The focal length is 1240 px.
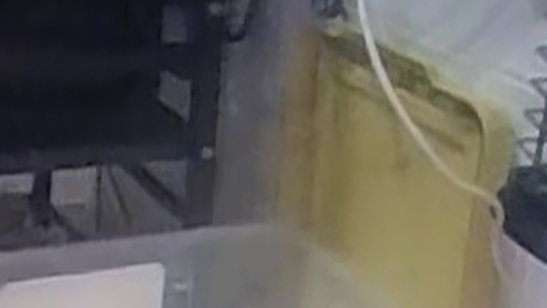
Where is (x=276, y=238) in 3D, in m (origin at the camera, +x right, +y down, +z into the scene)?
(0.003, 0.076, 1.128)

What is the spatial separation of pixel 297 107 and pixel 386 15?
166 mm

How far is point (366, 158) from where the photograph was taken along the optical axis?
1.10 metres

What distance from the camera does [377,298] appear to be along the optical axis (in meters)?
1.11

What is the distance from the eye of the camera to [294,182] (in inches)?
50.02

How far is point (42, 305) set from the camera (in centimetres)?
108.4

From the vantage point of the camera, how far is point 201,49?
1116mm

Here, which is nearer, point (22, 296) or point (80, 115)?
point (22, 296)

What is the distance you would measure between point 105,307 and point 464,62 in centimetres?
38.6

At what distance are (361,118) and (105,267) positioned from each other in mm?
260

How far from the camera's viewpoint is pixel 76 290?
1.09 metres

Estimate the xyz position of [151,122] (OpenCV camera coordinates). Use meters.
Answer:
(-0.119, -0.031, 1.221)

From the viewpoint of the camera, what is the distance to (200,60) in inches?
43.58

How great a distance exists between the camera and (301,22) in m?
1.16

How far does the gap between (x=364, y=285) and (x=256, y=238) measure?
107 mm

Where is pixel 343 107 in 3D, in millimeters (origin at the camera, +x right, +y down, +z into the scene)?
(64, -42, 1138)

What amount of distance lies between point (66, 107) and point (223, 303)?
0.24m

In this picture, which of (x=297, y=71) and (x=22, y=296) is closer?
(x=22, y=296)

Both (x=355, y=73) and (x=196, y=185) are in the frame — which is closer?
(x=355, y=73)

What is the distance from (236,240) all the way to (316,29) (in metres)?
0.20

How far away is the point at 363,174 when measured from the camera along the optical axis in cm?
110.4
